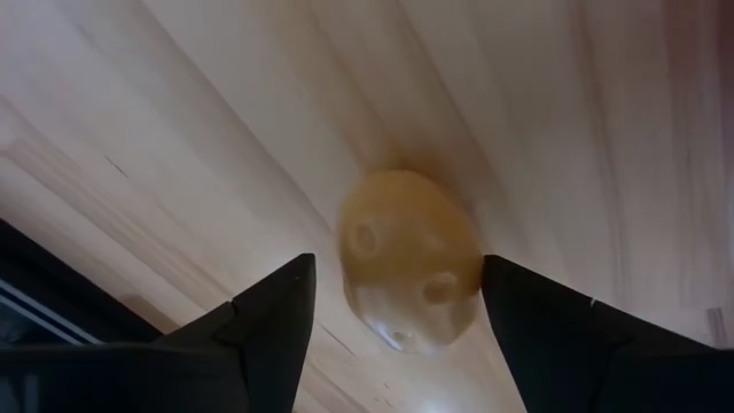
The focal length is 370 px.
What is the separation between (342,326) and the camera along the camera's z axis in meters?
0.168

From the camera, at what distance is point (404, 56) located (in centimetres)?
9.1

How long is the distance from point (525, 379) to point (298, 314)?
5.5cm

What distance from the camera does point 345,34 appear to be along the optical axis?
0.090m

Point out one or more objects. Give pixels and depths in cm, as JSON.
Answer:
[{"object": "orange fruit", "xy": [407, 258], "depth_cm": 9.6}]

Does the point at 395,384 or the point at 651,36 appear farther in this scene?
the point at 395,384

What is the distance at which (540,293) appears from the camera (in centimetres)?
7.9

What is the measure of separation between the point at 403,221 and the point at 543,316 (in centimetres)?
3.8

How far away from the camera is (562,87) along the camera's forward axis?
0.294 ft

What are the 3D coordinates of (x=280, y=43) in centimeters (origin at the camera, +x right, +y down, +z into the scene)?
(-2.3, -4.2, 9.3)

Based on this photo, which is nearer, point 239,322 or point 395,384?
point 239,322

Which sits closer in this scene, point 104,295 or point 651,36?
point 651,36

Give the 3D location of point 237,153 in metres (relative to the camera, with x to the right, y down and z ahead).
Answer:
(-0.042, -0.018, 0.117)

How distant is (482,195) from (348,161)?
0.137ft

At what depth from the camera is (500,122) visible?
97 mm

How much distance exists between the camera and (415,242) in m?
0.095

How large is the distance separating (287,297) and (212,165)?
0.065 meters

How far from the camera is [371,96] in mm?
98
